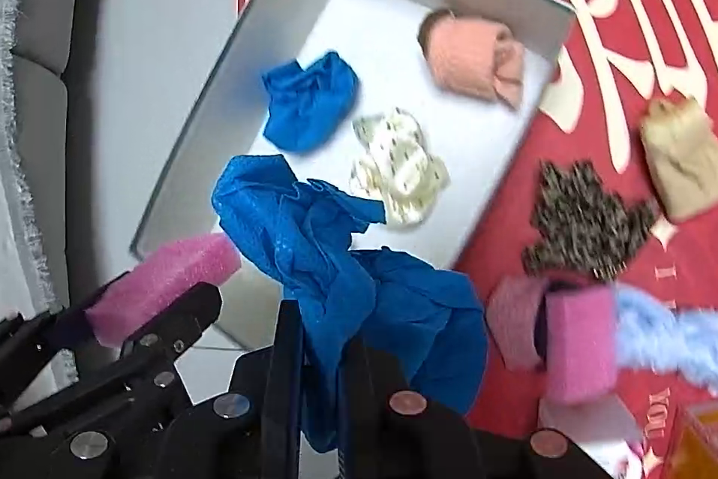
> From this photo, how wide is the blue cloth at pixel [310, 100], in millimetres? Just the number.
66
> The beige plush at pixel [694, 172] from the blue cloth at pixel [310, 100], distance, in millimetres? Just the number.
285
